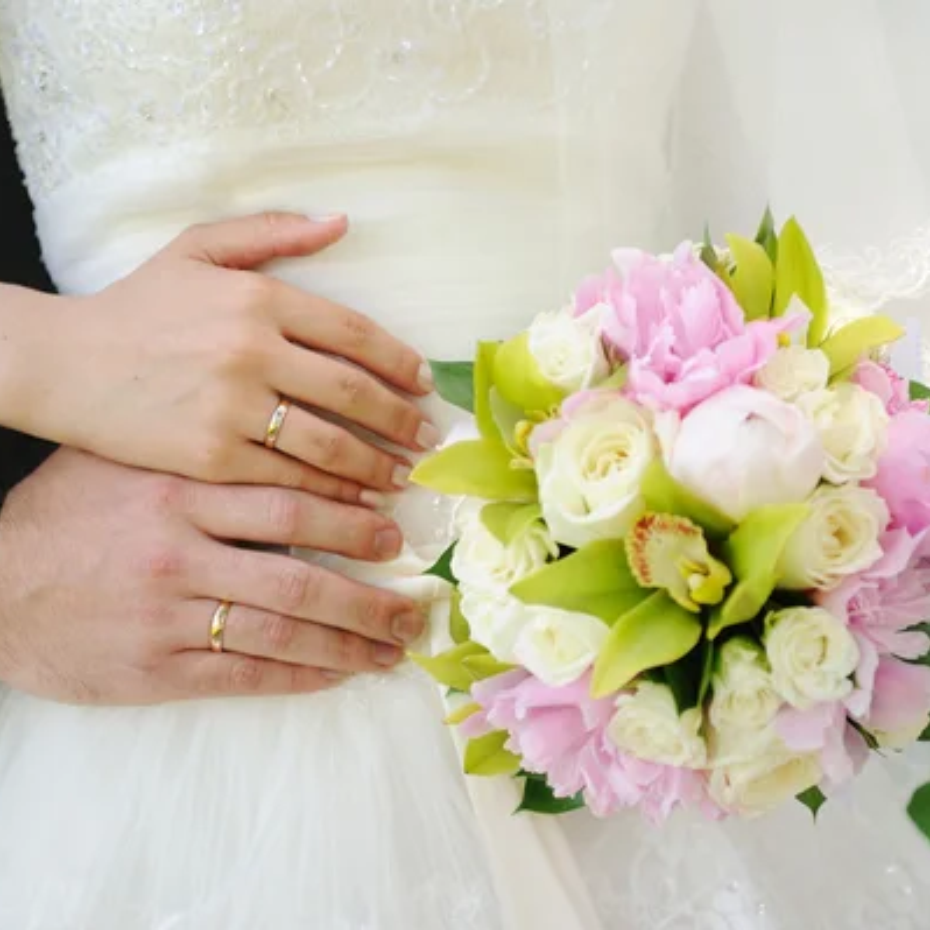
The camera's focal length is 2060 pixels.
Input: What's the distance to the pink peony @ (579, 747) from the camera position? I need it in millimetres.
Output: 838 millimetres.
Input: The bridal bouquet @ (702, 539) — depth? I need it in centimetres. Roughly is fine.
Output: 78 centimetres.
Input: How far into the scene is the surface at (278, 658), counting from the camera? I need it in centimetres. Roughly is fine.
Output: 95 centimetres.
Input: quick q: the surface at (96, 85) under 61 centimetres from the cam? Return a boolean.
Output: False
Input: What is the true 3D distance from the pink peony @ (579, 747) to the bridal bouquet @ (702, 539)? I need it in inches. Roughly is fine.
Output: 4 inches.
